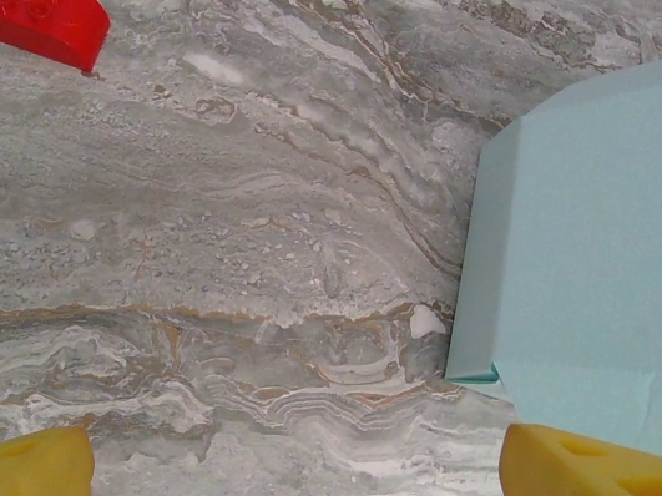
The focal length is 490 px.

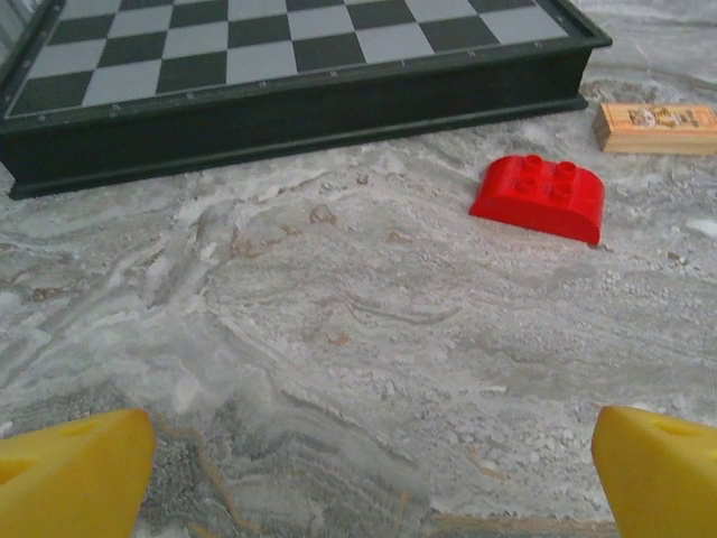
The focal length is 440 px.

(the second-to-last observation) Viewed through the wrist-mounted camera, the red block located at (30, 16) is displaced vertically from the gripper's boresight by 8.1 cm up.
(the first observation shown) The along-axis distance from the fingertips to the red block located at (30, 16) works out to 18.0 cm.
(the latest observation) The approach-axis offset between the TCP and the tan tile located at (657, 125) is 18.6 cm.
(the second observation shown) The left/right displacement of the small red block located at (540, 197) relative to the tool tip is 8.1 cm right.
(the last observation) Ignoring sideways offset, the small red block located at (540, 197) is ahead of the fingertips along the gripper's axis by 13.5 cm.
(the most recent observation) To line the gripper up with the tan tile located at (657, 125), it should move 16.0 cm right and 3.9 cm up.
